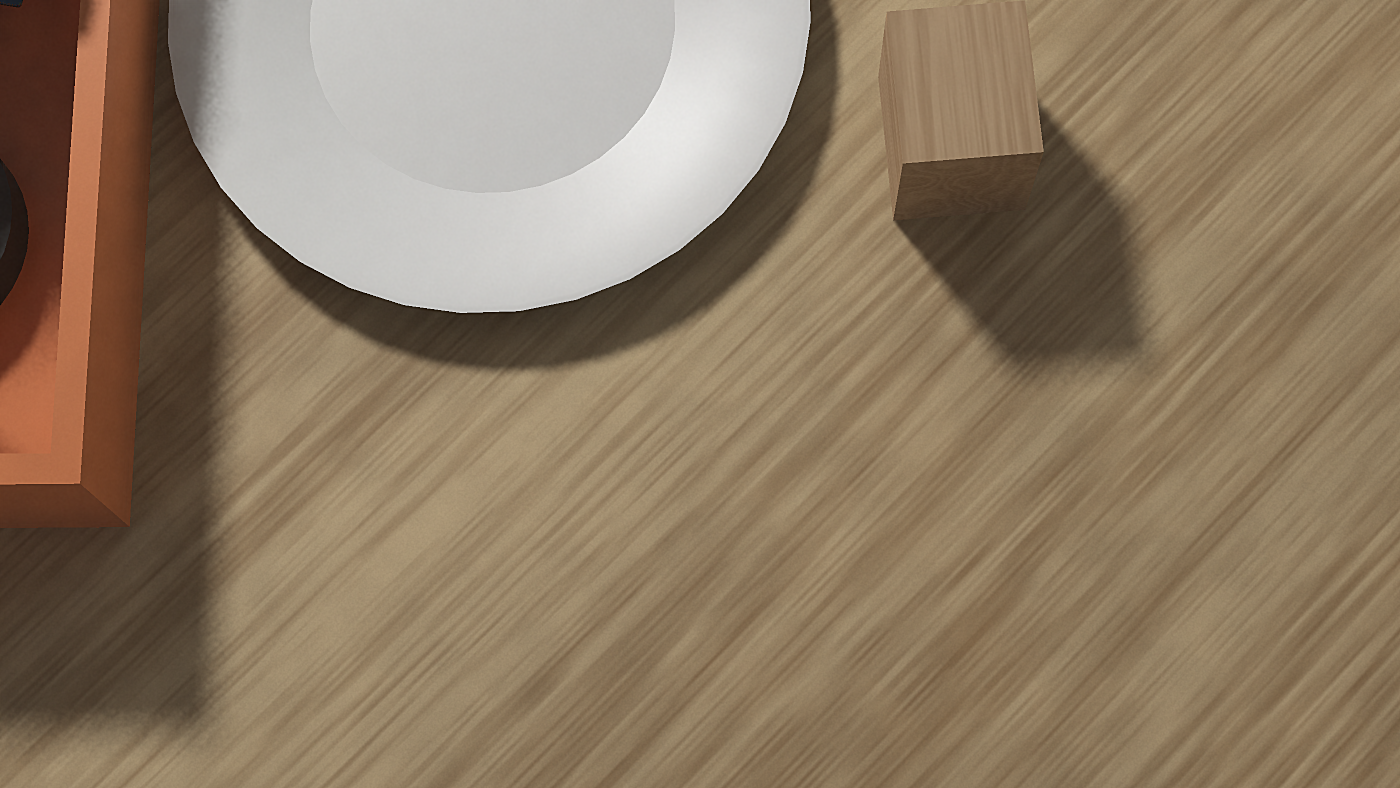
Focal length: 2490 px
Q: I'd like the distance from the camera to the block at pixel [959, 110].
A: 948 mm
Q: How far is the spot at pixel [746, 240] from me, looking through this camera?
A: 1005 mm
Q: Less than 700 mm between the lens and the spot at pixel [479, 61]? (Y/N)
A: N
